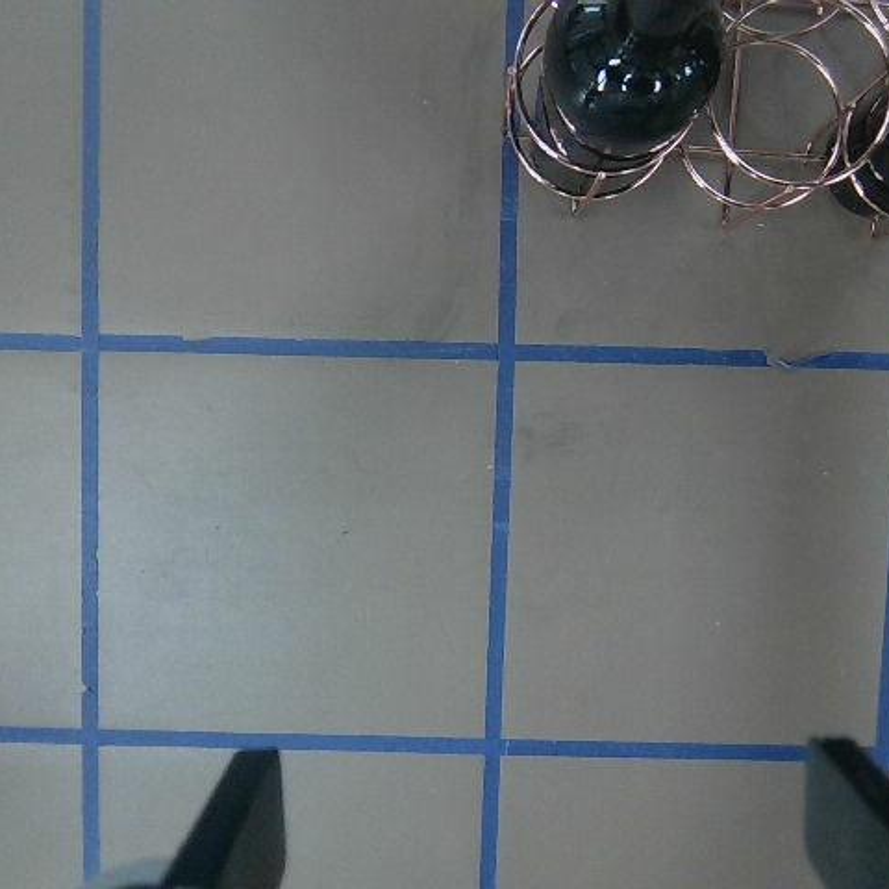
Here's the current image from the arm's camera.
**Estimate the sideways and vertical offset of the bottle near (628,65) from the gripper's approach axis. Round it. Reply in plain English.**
Move the gripper 4 centimetres to the right and 18 centimetres up.

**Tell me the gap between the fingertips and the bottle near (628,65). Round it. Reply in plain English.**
I'd put it at 26 centimetres.

